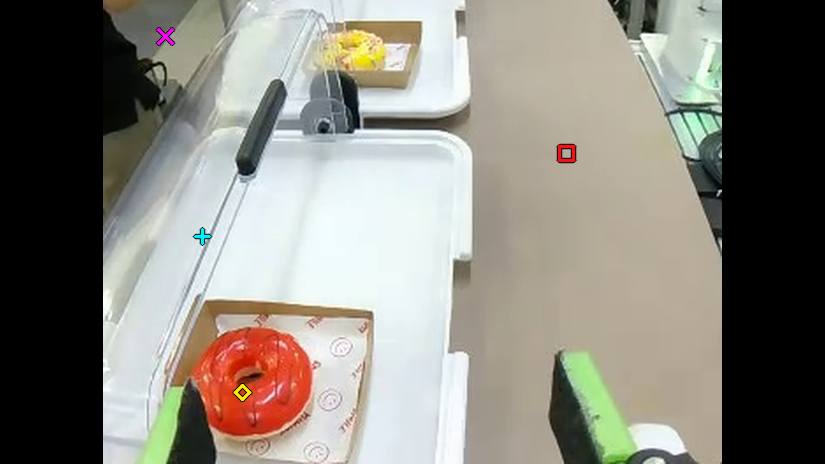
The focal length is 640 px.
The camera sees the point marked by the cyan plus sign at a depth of 353 millimetres.
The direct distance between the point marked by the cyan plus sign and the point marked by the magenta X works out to 2742 millimetres.
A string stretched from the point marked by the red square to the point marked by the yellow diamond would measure 426 millimetres.
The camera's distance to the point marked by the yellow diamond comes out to 433 millimetres.
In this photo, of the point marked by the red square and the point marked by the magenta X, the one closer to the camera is the point marked by the red square.
